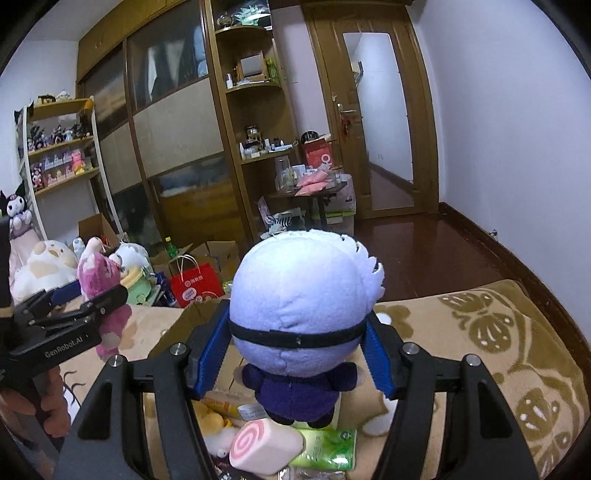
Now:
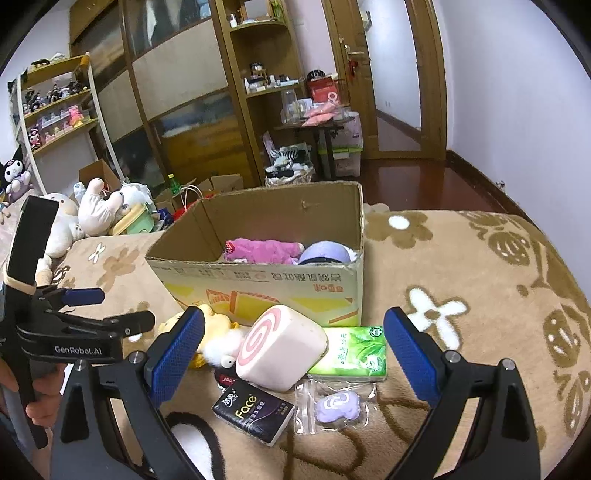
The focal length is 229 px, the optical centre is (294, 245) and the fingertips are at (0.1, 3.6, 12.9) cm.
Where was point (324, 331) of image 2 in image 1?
[301, 434]
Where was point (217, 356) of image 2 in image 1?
[213, 449]
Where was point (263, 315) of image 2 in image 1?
[250, 423]
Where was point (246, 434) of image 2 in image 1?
out of view
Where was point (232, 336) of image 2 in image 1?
[225, 433]
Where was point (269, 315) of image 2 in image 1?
[254, 424]
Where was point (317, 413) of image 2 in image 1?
out of view
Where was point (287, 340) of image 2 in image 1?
[269, 447]
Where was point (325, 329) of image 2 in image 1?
[303, 432]
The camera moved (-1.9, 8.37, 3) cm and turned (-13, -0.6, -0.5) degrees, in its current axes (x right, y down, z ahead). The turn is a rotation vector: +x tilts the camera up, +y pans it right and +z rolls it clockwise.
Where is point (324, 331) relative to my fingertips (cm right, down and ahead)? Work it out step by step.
Same point in image 1: (301, 434)
Lens distortion: too large to triangulate
Estimated depth ≈ 20.1 cm
Right of the camera ≈ 2.8 cm
Down from the camera ≈ 8.0 cm
From the fingertips = (right, down, depth) − fingertips = (2.8, 8.0, 20.1) − (0.1, 3.6, 12.9) = (2.7, 4.4, 7.2) cm
Is that point where the fingertips would close? no
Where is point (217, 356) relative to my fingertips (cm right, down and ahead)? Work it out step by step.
Same point in image 1: (213, 449)
Lens distortion: too large to triangulate
Estimated depth ≈ 19.1 cm
Right of the camera ≈ -7.4 cm
Down from the camera ≈ 10.7 cm
From the fingertips = (right, down, depth) − fingertips = (-7.4, 10.7, 19.1) − (0.1, 3.6, 12.9) = (-7.5, 7.1, 6.2) cm
Is that point where the fingertips would close? no
